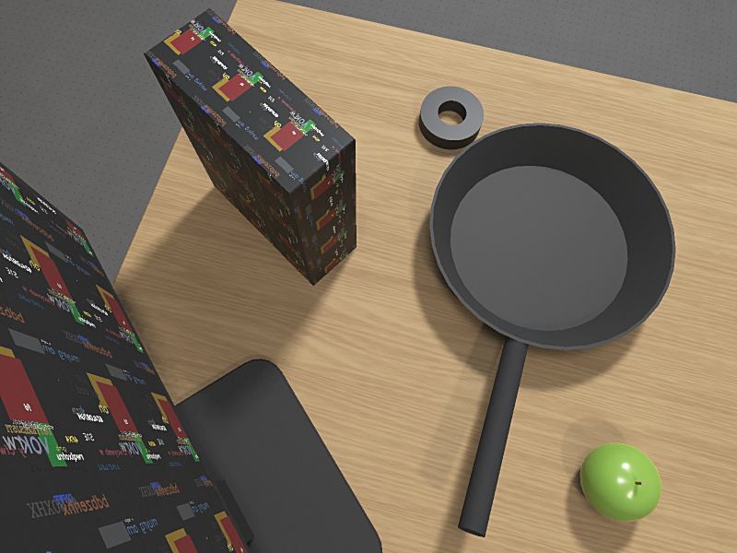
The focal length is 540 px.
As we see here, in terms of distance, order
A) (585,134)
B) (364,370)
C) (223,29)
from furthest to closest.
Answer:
(585,134) > (364,370) > (223,29)

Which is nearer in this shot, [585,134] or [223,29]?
[223,29]

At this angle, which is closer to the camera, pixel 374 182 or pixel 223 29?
pixel 223 29

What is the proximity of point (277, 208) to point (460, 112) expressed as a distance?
296 mm

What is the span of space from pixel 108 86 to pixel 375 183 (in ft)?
3.78

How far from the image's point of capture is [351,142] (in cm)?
36.9

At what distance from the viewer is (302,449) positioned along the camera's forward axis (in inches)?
19.23

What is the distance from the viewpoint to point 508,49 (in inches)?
58.07

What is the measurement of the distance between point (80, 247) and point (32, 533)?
30.1cm

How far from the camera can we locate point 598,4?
60.27 inches

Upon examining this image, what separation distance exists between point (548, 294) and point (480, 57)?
301 mm

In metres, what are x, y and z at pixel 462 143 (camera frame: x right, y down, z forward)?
(0.104, -0.147, 0.593)

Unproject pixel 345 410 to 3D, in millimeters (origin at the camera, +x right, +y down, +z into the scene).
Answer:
(-21, 127, 510)

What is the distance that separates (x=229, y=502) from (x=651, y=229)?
477 mm

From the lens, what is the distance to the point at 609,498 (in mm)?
442

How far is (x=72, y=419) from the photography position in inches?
9.63

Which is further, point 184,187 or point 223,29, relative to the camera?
point 184,187

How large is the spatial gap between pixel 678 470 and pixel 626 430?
0.06m

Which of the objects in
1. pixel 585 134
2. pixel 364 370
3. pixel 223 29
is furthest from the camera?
pixel 585 134

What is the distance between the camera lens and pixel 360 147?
600 millimetres

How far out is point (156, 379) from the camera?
0.41m

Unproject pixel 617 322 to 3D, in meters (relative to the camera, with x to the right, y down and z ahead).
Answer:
(0.238, 0.044, 0.512)

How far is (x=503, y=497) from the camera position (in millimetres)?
488
